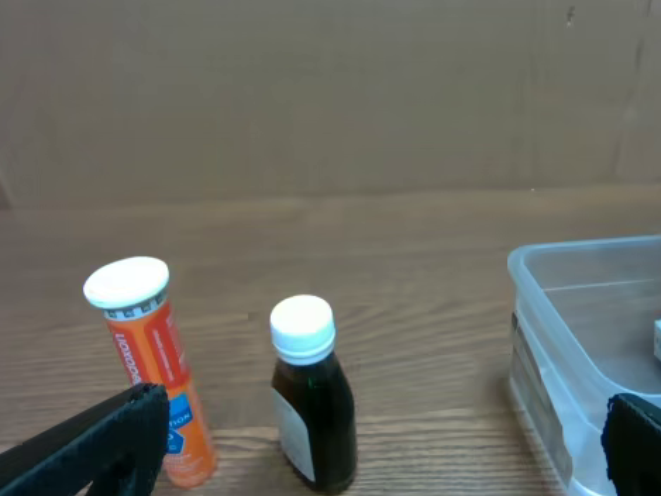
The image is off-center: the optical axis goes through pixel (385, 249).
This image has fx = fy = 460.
from the fingertips to the bottle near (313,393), what's the x, y, z offset in cm? axes are x right, y forward, z up.
Answer: [-3.3, 12.5, -3.6]
